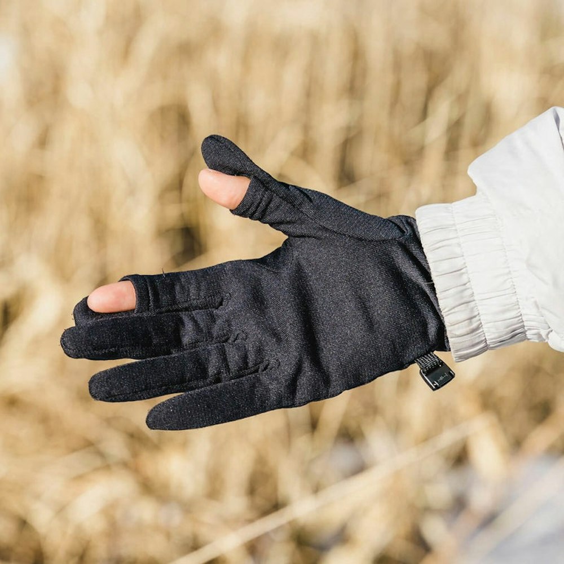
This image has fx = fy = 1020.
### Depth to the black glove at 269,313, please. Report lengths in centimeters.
51.6 cm.

